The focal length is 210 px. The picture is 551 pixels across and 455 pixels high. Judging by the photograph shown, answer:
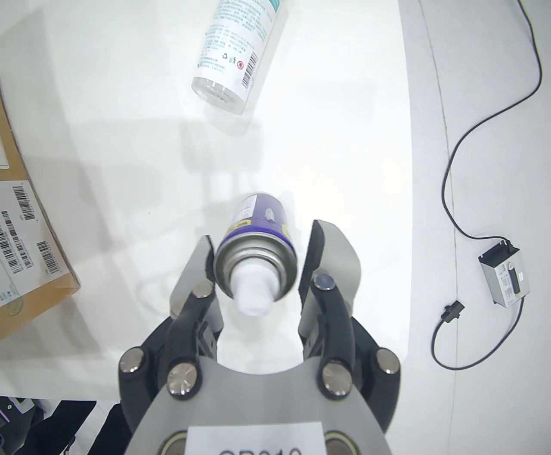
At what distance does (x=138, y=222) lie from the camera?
0.647 ft

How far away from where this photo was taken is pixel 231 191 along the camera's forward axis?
18.8 cm

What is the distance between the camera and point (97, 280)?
0.21 meters

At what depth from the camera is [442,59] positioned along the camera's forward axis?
0.67 m

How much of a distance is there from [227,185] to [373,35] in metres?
0.17

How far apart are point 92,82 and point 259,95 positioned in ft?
0.47

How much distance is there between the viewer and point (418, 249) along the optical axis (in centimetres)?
80.0

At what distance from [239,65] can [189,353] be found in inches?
6.14

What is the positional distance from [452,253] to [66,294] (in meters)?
1.12

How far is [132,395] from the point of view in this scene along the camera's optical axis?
0.203 feet

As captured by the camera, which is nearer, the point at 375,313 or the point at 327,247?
the point at 327,247

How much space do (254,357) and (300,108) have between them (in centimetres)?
25.7

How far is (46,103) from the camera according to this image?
0.17 m

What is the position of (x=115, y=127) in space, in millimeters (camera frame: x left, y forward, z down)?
(133, 177, -83)

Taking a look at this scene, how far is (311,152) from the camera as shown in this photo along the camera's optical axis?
0.18 metres

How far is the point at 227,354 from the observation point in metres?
0.23

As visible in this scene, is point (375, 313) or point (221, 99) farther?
point (375, 313)

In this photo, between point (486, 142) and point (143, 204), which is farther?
point (486, 142)

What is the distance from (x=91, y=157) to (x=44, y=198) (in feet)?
0.23

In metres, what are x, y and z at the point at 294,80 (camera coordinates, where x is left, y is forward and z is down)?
(-0.021, 0.164, -0.114)

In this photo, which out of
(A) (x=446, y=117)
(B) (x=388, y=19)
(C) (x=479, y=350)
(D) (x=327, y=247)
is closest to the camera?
(D) (x=327, y=247)

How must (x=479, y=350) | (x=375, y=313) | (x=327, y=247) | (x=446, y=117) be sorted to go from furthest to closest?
1. (x=479, y=350)
2. (x=446, y=117)
3. (x=375, y=313)
4. (x=327, y=247)

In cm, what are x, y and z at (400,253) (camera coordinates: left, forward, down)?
(-12.7, 19.7, 2.9)
